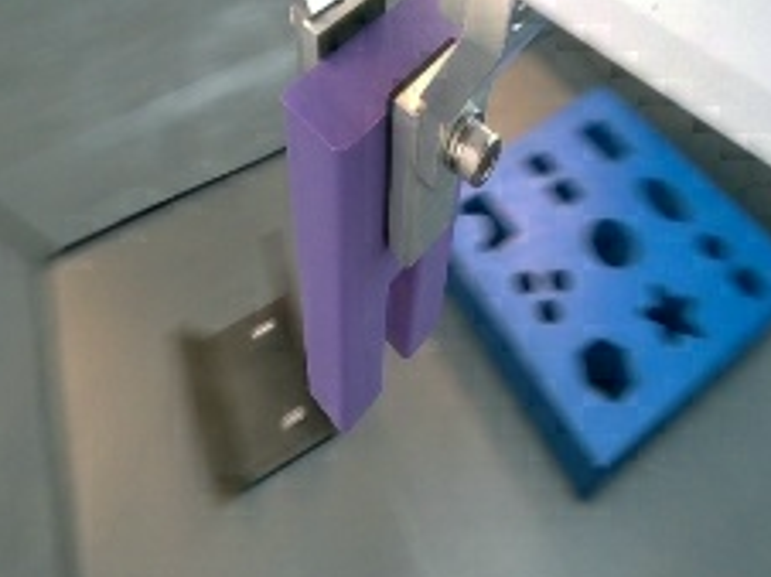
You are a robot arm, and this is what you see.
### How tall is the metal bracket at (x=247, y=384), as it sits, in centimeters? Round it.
about 3 cm

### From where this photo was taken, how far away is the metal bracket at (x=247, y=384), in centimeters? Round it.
about 47 cm

